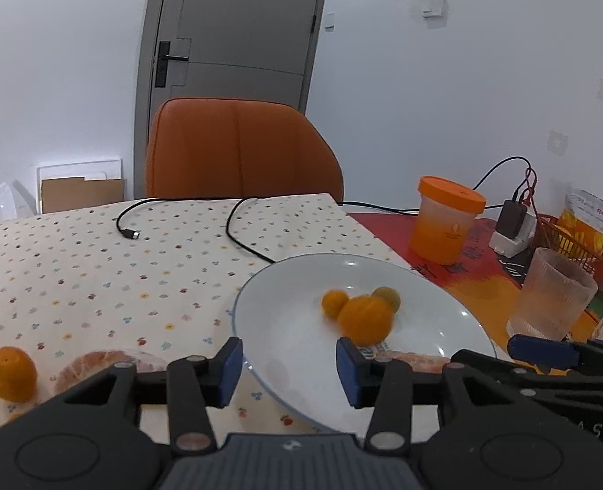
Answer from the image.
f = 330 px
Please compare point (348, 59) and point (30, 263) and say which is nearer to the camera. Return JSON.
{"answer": "point (30, 263)"}
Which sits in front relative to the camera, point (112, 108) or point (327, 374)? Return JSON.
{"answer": "point (327, 374)"}
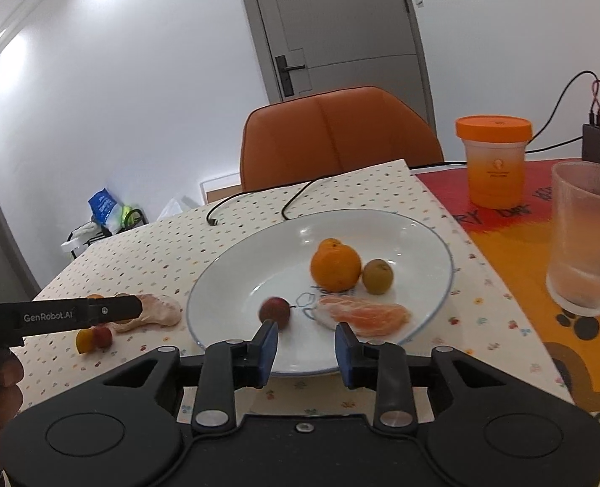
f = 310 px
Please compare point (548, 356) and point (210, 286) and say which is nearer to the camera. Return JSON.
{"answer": "point (548, 356)"}
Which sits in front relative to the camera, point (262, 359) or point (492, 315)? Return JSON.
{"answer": "point (262, 359)"}
